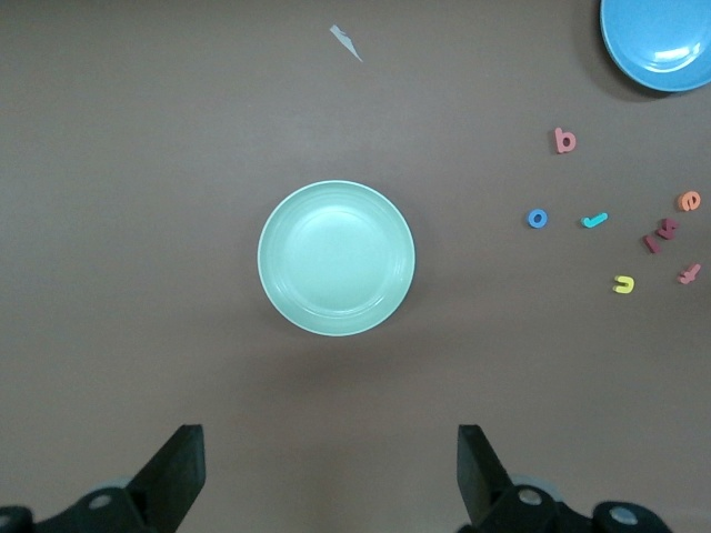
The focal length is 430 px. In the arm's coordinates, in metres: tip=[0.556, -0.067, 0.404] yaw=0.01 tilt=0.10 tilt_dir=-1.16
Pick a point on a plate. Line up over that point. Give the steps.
Plate: pixel (337, 247)
Where the gripper would land: (339, 264)
Offset right in the image ≈ -0.003 m
Offset up in the image ≈ 0.023 m
Image right, in the arm's axes = (cos(yaw), sin(yaw)) = (cos(0.01), sin(0.01)) = (1.000, 0.010)
Image up, in the arm's axes = (-sin(yaw), cos(yaw)) = (-0.010, 1.000)
Move = offset right * image right + offset up * image up = -0.003 * (1.000, 0.010) + 0.023 * (-0.010, 1.000) = (-0.003, 0.023) m
Target = tip + move = (0.556, -0.067) + (-0.003, 0.023) = (0.553, -0.044) m
Distance to move = sqrt((-0.003)^2 + 0.023^2) = 0.023 m
Lined up before the move (within 0.02 m)? 0.023 >= 0.02, so no
